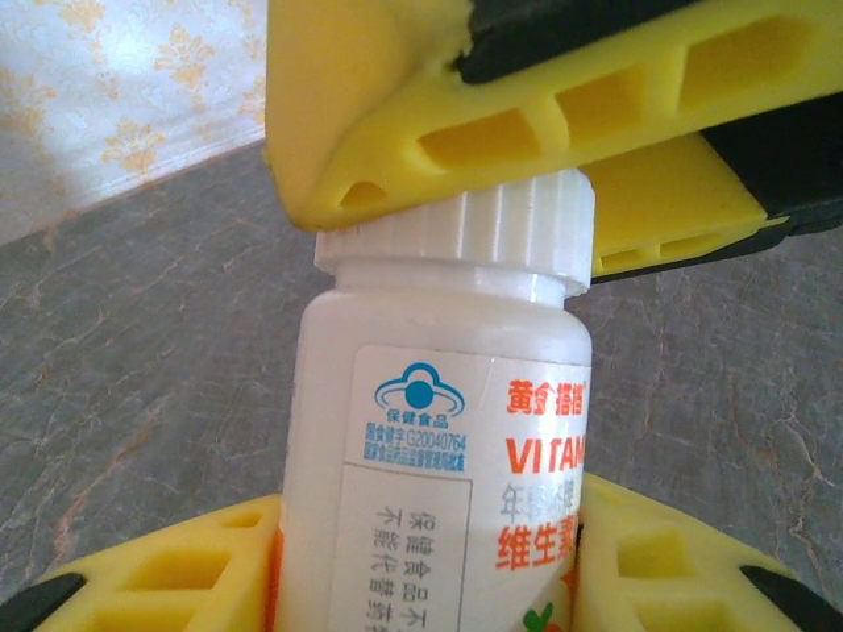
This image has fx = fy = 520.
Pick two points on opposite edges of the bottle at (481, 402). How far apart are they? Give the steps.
Physical size ~ 4.2 cm
Opposite edges: (293, 395), (587, 407)
Size in pixels = sqrt((587 - 293)**2 + (407 - 395)**2) = 294 px
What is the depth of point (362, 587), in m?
0.064
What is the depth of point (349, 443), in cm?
6.7
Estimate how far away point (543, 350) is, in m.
0.067
